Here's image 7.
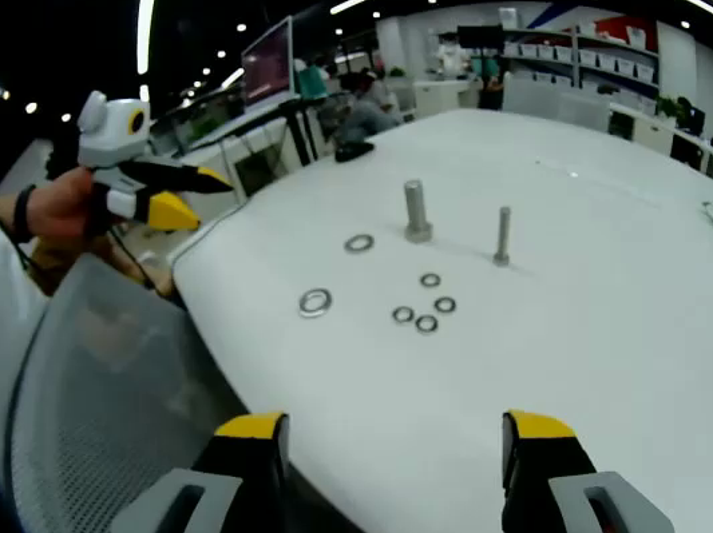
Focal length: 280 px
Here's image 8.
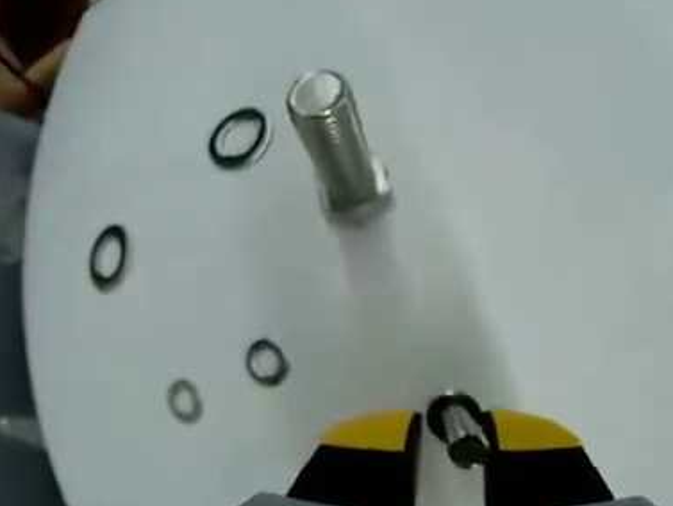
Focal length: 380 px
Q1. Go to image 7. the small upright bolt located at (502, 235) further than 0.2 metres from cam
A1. Yes.

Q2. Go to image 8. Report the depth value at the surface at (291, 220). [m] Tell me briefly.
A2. I'd estimate 0.16 metres.

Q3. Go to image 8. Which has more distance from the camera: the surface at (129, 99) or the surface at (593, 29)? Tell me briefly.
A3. Looks like the surface at (129, 99).

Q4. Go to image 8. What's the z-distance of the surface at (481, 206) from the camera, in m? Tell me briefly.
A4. Roughly 0.15 metres from the viewpoint.

